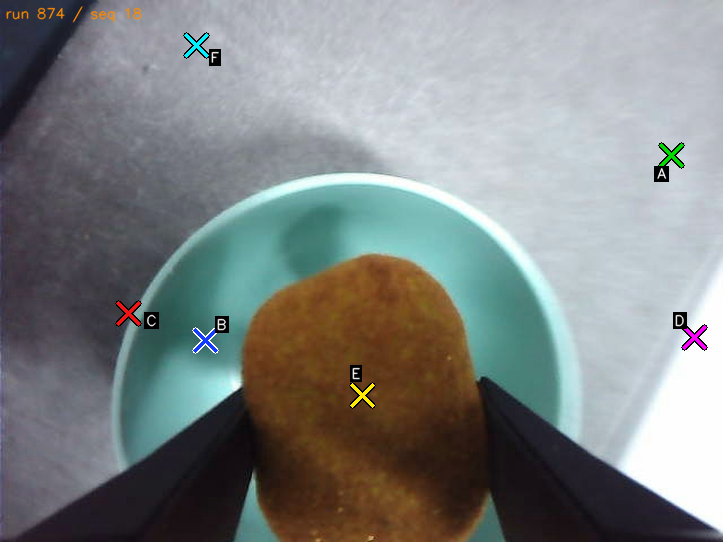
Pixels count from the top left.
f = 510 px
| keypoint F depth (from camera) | 17.8 centimetres. |
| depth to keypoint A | 21.4 centimetres. |
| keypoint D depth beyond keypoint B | 6.1 centimetres. |
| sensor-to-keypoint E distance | 9.9 centimetres. |
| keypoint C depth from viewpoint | 17.6 centimetres. |
